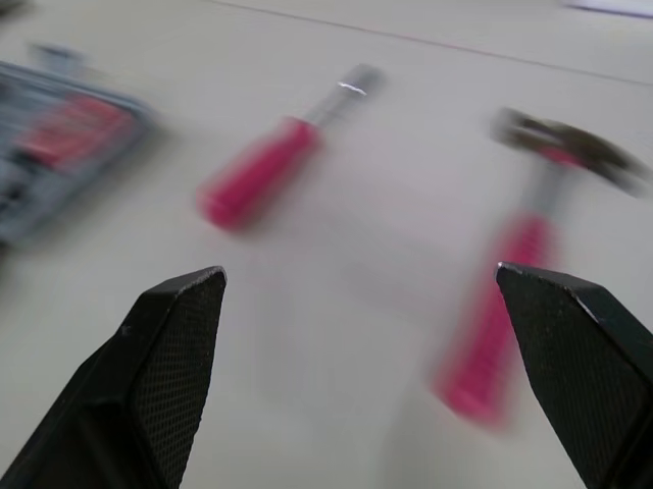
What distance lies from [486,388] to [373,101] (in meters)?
0.197

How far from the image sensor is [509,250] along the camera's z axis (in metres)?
0.180

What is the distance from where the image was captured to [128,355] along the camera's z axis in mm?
60

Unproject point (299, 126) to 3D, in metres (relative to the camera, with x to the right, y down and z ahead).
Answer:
(-0.017, -0.072, 0.242)

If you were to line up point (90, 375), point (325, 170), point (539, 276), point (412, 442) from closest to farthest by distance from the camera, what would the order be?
1. point (90, 375)
2. point (539, 276)
3. point (412, 442)
4. point (325, 170)

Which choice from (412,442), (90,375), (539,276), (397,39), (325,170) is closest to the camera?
(90,375)

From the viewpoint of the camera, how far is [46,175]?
225 mm

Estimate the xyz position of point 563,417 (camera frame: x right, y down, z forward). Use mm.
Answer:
(44, 32, 74)

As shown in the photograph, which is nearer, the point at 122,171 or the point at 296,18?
the point at 122,171

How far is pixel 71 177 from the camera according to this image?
227 mm

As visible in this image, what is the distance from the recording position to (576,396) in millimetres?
69

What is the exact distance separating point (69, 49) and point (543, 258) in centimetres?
39.3

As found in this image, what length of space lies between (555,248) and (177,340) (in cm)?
17.5

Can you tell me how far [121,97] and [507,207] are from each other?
246 millimetres

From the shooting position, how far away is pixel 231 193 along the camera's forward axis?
0.207 metres

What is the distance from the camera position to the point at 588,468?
0.218 feet

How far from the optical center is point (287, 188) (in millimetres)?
223

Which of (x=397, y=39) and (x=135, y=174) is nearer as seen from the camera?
(x=135, y=174)

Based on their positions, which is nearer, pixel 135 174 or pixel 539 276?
pixel 539 276

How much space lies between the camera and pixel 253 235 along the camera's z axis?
0.204 meters

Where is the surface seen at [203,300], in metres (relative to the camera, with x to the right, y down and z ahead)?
(-0.027, 0.012, 0.087)

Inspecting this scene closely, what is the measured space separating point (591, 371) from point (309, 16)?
1.234ft

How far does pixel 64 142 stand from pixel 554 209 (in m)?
0.276
